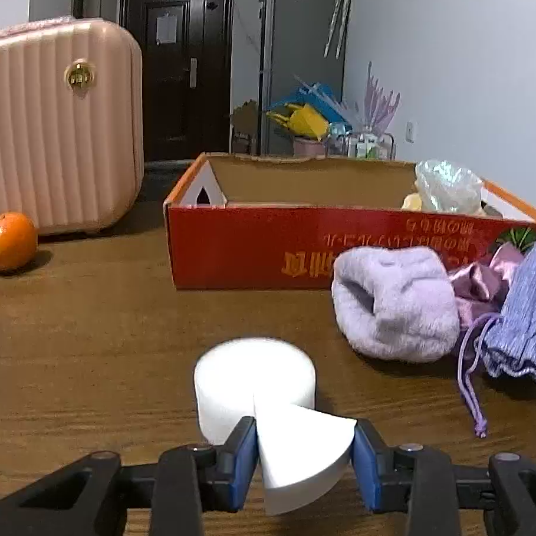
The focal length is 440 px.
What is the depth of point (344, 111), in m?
2.19
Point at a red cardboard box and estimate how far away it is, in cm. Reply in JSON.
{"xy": [309, 245], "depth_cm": 32.8}
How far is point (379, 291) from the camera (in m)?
0.24
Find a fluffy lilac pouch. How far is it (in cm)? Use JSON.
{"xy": [395, 304], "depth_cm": 23.3}
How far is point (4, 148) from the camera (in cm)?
35.3
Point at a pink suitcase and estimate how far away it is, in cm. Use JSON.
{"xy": [20, 127], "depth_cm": 34.9}
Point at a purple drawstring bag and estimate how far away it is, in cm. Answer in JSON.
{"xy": [533, 316], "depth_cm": 24.4}
